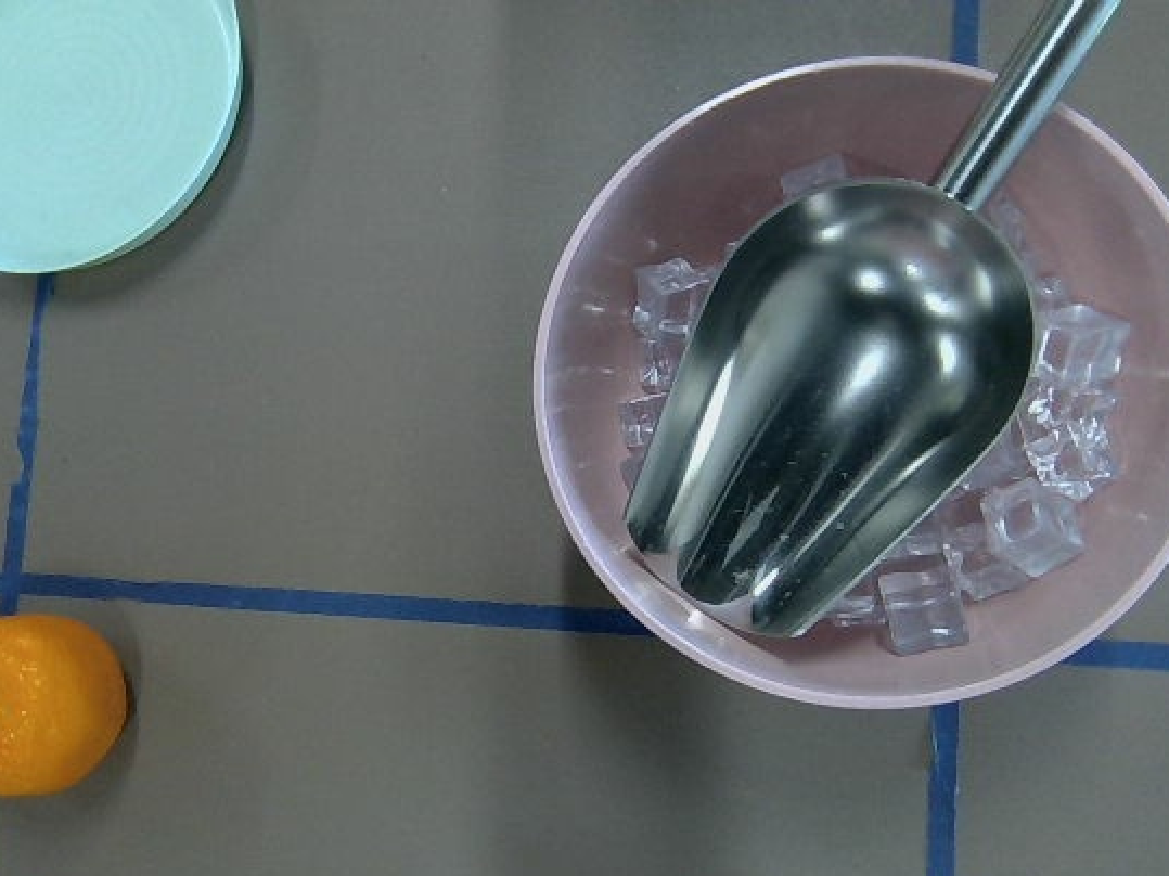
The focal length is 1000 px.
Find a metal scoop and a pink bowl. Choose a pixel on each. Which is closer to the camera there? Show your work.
Metal scoop: pixel (855, 367), depth ≈ 31.3 cm
Pink bowl: pixel (692, 194), depth ≈ 34.9 cm
Compare the depths: 31.3 < 34.9
Answer: metal scoop
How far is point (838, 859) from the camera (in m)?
0.379
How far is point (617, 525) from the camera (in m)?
0.338
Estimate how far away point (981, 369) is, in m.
0.300
